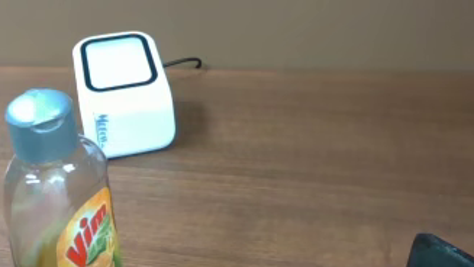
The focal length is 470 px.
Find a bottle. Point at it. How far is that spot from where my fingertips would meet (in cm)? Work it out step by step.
Where the fingertips would meet: pixel (178, 255), depth ≈ 9.5 cm
Bottle: pixel (57, 186), depth ≈ 22.9 cm
Ahead = object depth − fingertip depth = 22.9 − 9.5 = 13.4 cm
Right of the fingertips ≈ -5.9 cm
Down from the fingertips ≈ 1.5 cm
Distance = √(ahead² + right² + down²) = √(13.4² + (-5.9)² + 1.5²) = 14.7 cm
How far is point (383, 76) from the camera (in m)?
0.59
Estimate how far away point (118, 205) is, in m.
0.40
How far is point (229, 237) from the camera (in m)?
0.36
